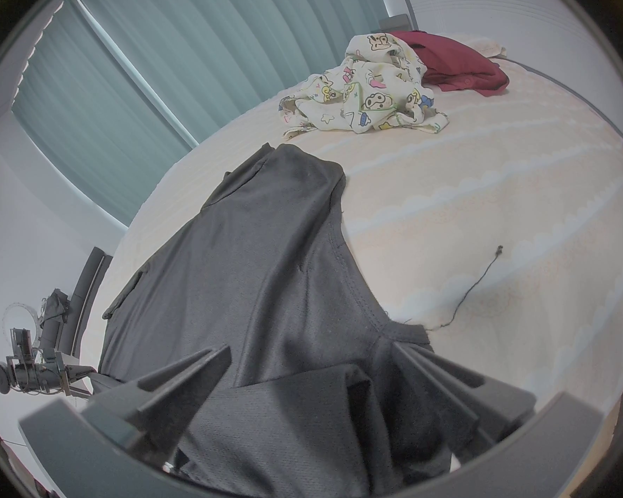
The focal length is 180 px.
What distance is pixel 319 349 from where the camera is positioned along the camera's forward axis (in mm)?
107

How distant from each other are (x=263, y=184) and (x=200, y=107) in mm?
1505

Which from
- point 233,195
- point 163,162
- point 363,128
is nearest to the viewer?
point 363,128

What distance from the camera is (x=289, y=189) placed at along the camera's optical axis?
19.8 centimetres

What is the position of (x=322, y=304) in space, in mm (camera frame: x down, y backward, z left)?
(39, -124, -8)

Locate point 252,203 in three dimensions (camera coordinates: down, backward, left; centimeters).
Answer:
(-5.8, -22.2, 7.4)

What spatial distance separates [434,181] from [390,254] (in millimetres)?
89

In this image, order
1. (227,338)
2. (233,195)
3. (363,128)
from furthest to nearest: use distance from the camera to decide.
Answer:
1. (233,195)
2. (363,128)
3. (227,338)

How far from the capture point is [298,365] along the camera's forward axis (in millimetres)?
104

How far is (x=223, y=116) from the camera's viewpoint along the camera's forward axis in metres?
1.144

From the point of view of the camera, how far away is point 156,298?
0.715 ft

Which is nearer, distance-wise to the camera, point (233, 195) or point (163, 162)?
point (233, 195)

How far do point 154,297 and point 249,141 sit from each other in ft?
1.419

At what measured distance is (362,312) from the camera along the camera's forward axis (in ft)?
0.364

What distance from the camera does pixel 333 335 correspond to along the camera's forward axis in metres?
0.109

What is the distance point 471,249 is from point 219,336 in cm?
21.3

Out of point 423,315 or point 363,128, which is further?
point 363,128

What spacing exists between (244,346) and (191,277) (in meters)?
0.133

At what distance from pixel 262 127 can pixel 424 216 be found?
54.3 cm

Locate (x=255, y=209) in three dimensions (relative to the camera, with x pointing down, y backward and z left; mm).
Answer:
(-49, -213, 68)

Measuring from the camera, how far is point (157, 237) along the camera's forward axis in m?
0.370

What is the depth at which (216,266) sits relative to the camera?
19.2cm

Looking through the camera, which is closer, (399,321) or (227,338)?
(399,321)
